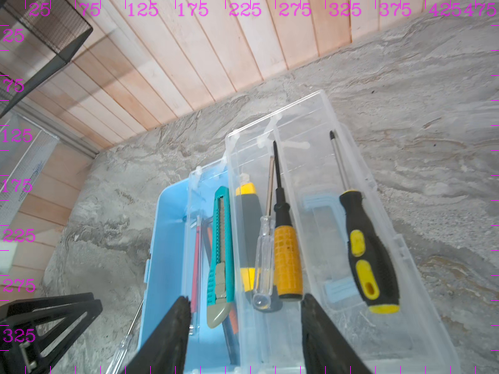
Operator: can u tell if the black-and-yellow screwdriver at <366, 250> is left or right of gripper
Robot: Right.
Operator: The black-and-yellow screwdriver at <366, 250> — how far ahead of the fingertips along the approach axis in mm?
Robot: About 51 mm.
